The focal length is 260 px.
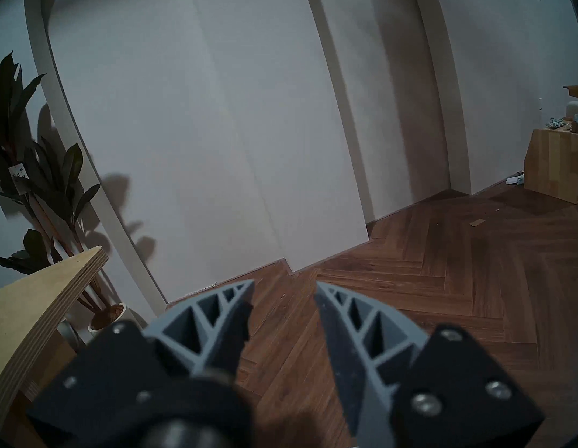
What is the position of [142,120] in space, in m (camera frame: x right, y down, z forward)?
(-0.747, -0.525, 1.237)

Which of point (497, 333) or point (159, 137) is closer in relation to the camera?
point (497, 333)

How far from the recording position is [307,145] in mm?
1288

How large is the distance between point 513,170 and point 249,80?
6.161 feet

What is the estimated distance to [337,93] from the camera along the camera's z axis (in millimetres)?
1424

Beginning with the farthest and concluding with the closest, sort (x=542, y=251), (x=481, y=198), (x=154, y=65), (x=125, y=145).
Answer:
(x=481, y=198) > (x=125, y=145) > (x=154, y=65) > (x=542, y=251)

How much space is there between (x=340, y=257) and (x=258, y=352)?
67.9 cm

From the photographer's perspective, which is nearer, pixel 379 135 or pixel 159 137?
pixel 159 137

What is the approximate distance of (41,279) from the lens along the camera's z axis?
0.266 m

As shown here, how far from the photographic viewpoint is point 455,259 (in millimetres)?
1154

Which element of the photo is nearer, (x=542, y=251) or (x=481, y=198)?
(x=542, y=251)

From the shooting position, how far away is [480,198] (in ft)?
5.034

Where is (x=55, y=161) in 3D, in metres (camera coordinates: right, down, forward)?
(-1.043, -0.272, 1.001)

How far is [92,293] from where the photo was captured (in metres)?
1.196

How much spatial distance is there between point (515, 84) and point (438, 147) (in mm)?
710

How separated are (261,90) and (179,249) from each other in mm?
982

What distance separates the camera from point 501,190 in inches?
60.26

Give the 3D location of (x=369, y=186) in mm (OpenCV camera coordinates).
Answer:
(513, -231, 1647)

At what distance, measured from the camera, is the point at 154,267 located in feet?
4.936

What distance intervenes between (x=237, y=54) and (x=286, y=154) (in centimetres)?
50.8

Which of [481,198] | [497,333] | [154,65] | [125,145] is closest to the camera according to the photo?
[497,333]

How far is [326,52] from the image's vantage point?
1.339 metres

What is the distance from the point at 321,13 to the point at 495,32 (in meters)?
1.153
